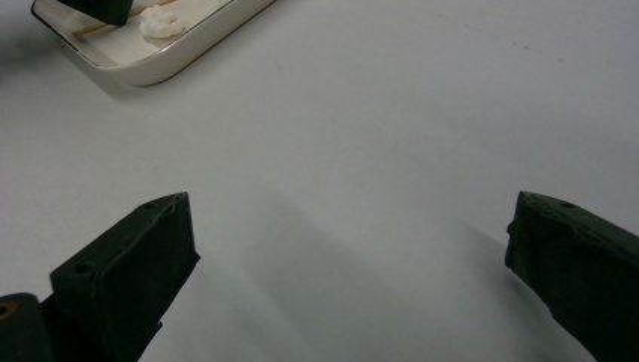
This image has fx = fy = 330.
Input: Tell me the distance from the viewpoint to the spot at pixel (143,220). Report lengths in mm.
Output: 71 millimeters
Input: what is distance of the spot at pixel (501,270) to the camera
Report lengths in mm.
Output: 98 millimeters
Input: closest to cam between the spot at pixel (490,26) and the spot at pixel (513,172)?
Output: the spot at pixel (513,172)
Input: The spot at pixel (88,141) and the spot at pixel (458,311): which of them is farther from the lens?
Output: the spot at pixel (88,141)
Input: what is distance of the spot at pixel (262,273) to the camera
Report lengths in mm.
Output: 111 millimeters
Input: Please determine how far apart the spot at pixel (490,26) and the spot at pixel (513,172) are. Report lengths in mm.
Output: 86 millimeters
